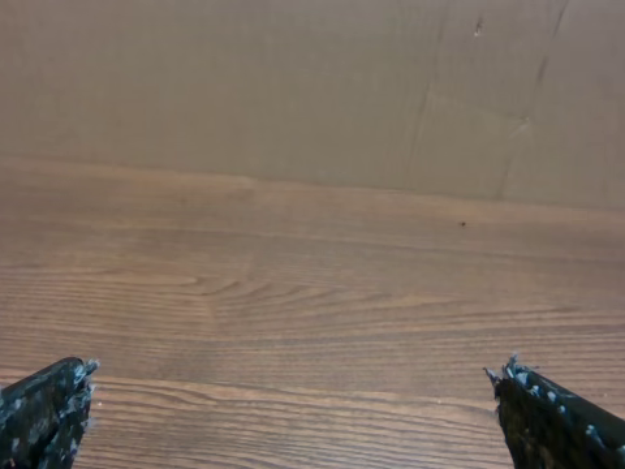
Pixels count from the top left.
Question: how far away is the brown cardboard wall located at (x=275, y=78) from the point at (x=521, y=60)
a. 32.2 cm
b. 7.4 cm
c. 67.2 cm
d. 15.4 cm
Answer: a

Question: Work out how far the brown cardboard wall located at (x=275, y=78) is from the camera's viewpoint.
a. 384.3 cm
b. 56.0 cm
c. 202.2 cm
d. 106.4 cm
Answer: b

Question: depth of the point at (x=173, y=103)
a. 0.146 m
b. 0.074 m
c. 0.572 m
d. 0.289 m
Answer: c

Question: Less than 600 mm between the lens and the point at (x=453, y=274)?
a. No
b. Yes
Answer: b

